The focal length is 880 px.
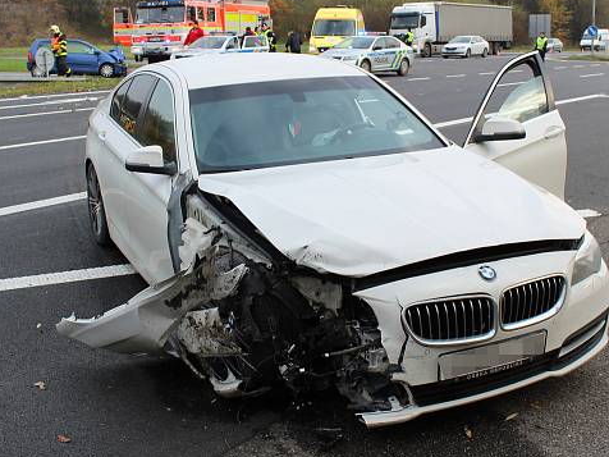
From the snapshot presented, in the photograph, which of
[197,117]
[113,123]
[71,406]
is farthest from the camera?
[113,123]

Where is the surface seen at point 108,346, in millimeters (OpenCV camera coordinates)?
(-959, 574, 4344)

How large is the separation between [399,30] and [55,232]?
1970 inches

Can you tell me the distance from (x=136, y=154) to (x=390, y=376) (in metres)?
2.05

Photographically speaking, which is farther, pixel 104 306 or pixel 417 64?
pixel 417 64

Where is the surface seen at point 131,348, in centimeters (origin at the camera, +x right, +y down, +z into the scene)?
(-84, 58, 429)

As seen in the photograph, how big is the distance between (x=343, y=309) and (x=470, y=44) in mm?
52084

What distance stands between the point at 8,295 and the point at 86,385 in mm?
1768

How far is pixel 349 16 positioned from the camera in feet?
143

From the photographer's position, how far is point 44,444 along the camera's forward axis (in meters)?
3.80

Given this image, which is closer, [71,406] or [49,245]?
[71,406]

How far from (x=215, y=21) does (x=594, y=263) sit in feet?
131

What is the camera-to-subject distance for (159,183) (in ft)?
16.1

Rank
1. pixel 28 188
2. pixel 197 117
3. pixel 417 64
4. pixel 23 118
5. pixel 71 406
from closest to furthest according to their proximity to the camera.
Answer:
pixel 71 406 → pixel 197 117 → pixel 28 188 → pixel 23 118 → pixel 417 64

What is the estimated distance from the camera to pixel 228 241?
3964mm

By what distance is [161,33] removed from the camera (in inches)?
1563

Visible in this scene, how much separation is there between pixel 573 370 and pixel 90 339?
2.31 metres

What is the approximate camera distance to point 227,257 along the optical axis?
12.8ft

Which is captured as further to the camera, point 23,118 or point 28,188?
point 23,118

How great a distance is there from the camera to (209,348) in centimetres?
386

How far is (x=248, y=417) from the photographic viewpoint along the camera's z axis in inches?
158

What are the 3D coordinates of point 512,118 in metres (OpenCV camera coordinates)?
(1.52, -0.81, 6.42)

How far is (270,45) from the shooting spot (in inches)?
1314
